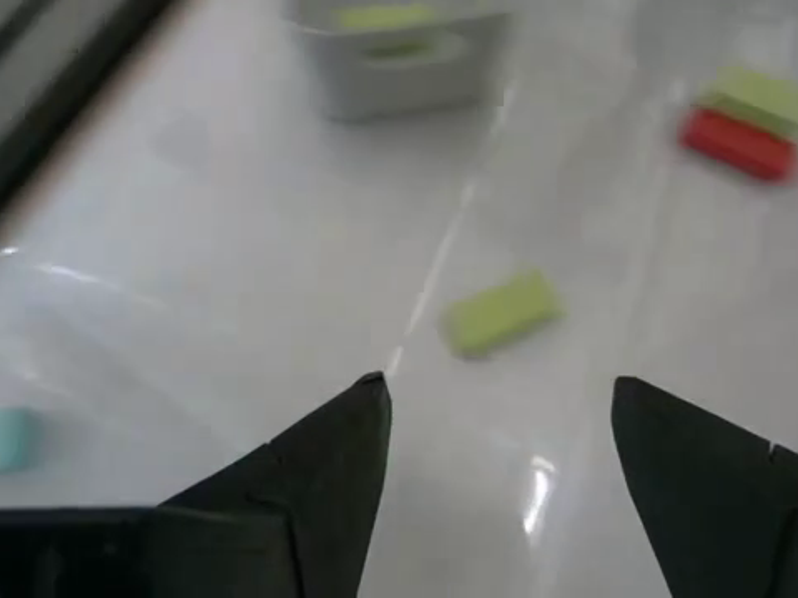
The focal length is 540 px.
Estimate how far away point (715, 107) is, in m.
0.349
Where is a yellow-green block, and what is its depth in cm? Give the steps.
Pixel: (758, 98)
Edge pixels: (749, 122), (768, 75)
Size in the image = sqrt((768 - 749)^2 + (122 - 75)^2) = 51 px
Actual size ≈ 3.4 cm
Distance = focal length * actual size / size in the image = 540 * 3.4 / 51 = 36.0 cm
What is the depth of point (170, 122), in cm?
34.7
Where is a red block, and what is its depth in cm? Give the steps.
Pixel: (729, 140)
Edge pixels: (687, 122), (795, 169)
Size in the image = sqrt((795 - 687)^2 + (169 - 122)^2) = 118 px
Actual size ≈ 7.4 cm
Distance = focal length * actual size / size in the image = 540 * 7.4 / 118 = 33.9 cm
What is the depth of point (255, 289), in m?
0.308
